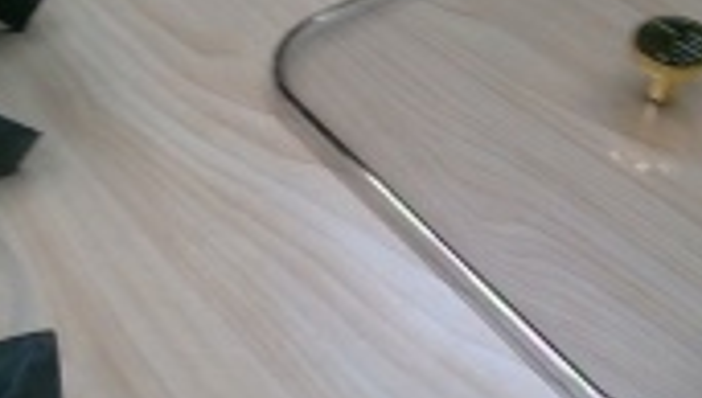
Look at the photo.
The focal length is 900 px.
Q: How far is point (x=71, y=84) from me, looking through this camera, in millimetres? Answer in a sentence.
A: Seen from the camera, point (x=71, y=84) lies at a depth of 392 millimetres.
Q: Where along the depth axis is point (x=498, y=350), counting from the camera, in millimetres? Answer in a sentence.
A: The distance between the lens and point (x=498, y=350) is 291 millimetres.
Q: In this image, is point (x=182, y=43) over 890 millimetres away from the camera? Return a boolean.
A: False
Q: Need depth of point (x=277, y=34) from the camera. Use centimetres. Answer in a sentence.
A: From the viewpoint of this photo, point (x=277, y=34) is 41.0 centimetres away.
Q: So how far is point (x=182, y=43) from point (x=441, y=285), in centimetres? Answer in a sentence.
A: Measured point to point, point (x=182, y=43) and point (x=441, y=285) are 17.5 centimetres apart.
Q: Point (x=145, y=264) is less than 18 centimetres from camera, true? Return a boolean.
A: False
